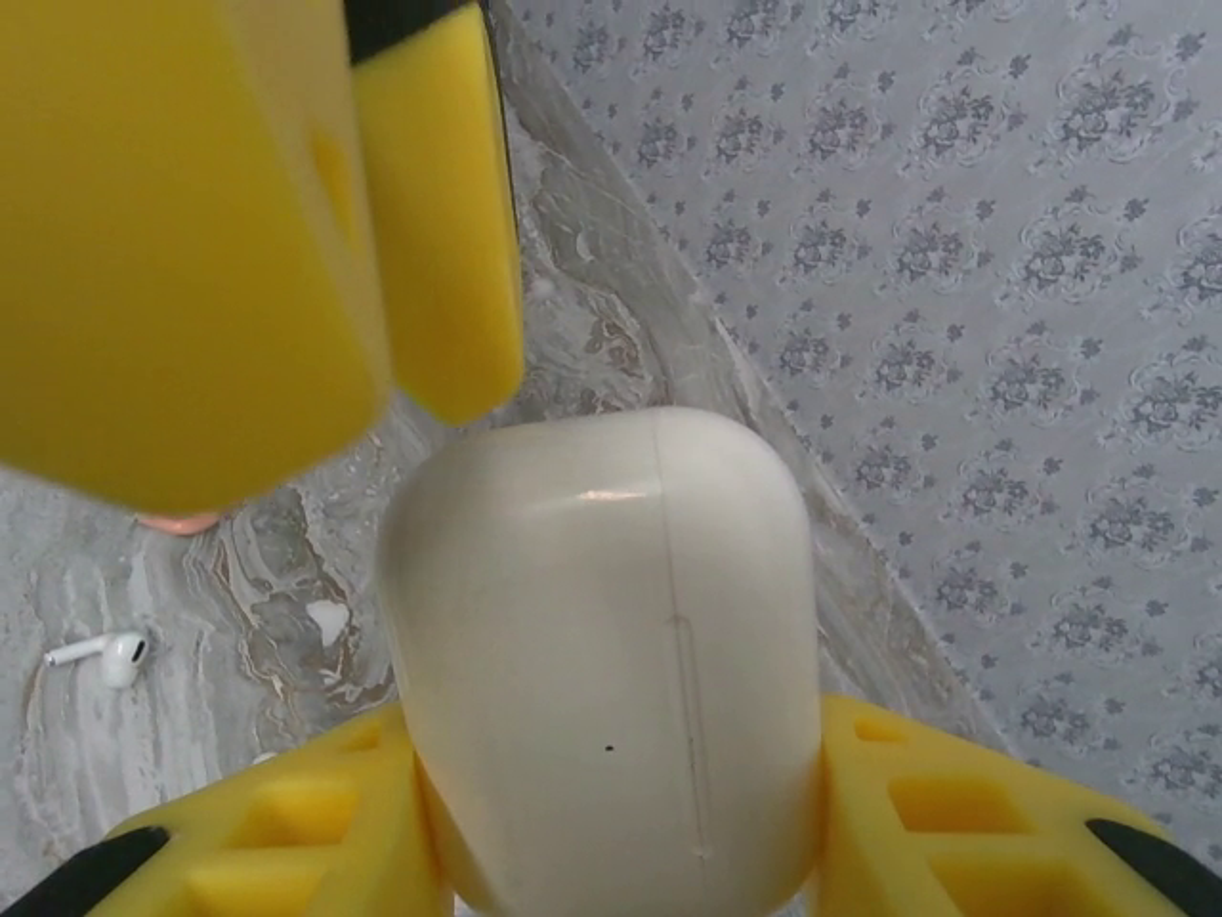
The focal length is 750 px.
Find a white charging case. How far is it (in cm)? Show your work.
Position in the image: (596, 581)
Edge pixels: (395, 673), (817, 658)
Span in pixels = sqrt((817 - 395)**2 + (673 - 658)**2) = 422 px
True span ~ 4.0 cm
Distance from the camera = focal length * true span / span in pixels = 750 * 4.0 / 422 = 7.1 cm
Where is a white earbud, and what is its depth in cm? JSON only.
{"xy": [125, 650], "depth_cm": 28.8}
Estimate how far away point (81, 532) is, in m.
0.312
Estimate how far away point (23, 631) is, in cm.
28.6
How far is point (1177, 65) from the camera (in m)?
0.424
